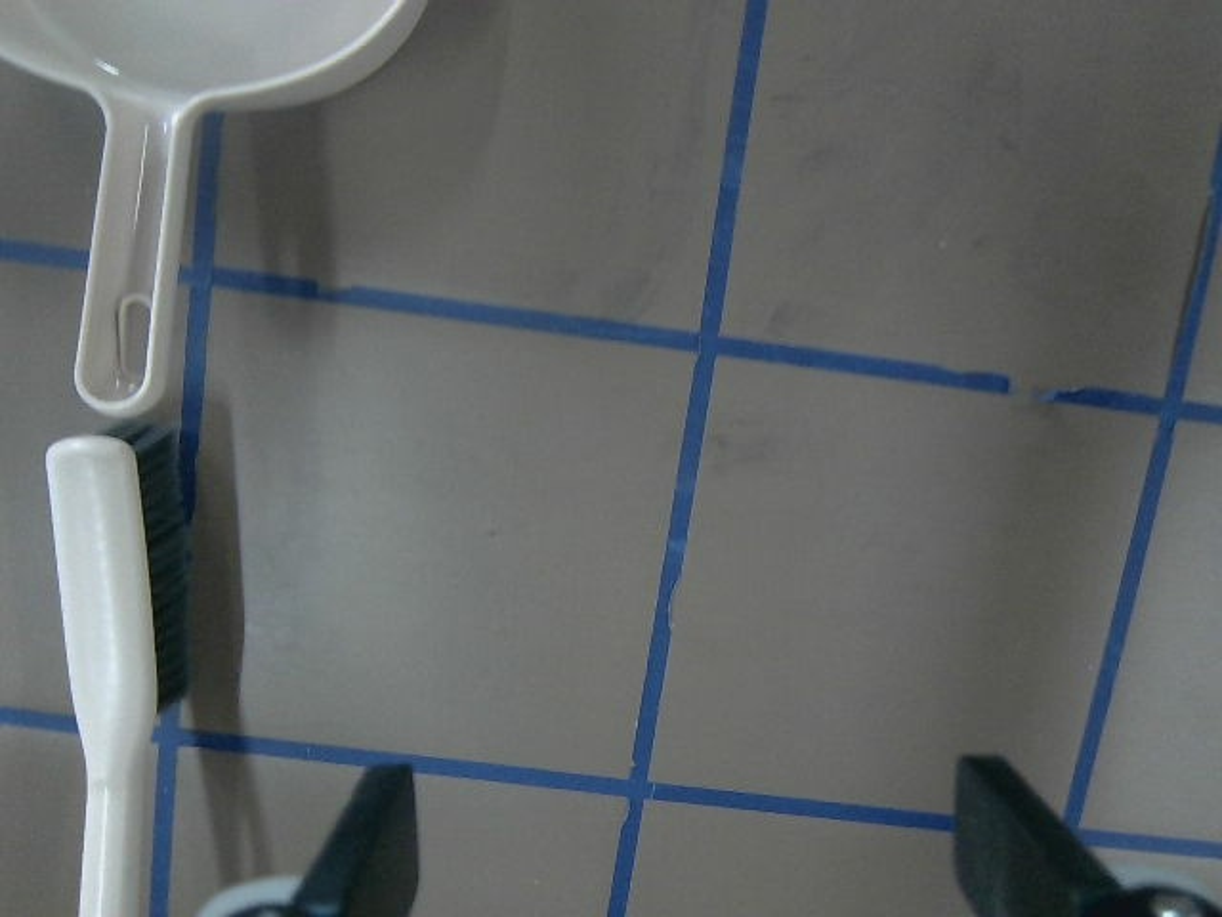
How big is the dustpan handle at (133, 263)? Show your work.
Actual size ≈ 13.2 cm
Opposite edges: (119, 416), (148, 108)
Size in pixels = √((148 − 119)² + (416 − 108)²) = 309 px
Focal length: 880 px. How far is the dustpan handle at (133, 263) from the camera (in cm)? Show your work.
Distance from the camera = focal length × actual size ÷ size in pixels = 880 × 13.2 ÷ 309 = 37.6 cm
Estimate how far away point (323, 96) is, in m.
0.404
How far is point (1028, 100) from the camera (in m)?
0.416
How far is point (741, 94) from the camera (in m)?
0.411
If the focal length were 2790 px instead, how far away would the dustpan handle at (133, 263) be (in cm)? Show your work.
Distance from the camera = focal length × actual size ÷ size in pixels = 2790 × 13.2 ÷ 309 = 119.2 cm
